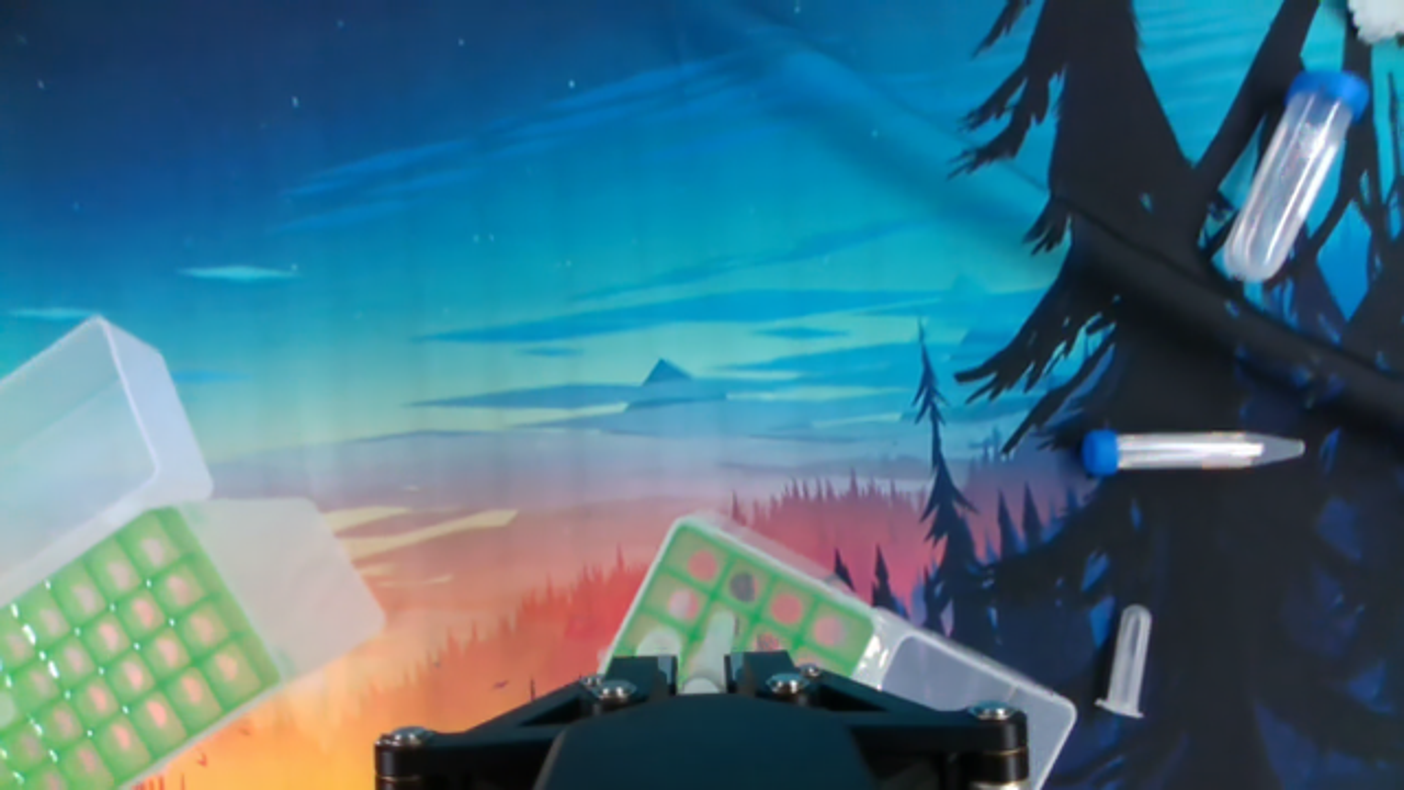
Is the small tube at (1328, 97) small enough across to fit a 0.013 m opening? nope
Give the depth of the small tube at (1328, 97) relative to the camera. 0.479 m
